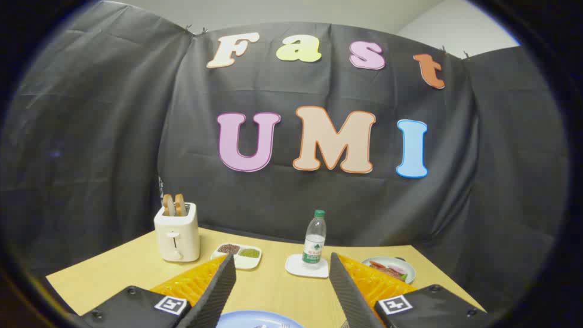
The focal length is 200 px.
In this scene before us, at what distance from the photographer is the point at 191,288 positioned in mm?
74

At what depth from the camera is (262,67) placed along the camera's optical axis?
83.3cm

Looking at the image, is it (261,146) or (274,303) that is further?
(261,146)

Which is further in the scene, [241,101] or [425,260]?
[241,101]

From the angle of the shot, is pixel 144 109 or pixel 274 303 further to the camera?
pixel 144 109

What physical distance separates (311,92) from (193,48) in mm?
791

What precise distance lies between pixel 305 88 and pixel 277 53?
0.928ft

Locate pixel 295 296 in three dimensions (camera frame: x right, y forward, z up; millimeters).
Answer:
(13, 391, -384)

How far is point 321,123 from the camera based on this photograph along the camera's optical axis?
0.80m

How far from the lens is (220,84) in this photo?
0.85 meters

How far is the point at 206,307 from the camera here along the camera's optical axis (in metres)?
0.06

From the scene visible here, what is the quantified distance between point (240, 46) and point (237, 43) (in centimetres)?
4.2

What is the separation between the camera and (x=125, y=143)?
69.3cm

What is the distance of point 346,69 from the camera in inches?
31.51

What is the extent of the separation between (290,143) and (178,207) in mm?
517

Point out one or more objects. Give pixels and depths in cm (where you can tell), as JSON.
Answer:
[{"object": "white toaster", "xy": [178, 236], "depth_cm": 44.4}, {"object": "small divided dish", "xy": [237, 254]}, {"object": "water bottle", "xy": [315, 240]}]

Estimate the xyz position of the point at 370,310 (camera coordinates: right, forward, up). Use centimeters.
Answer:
(3.6, 5.6, -7.3)

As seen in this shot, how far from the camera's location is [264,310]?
0.32m
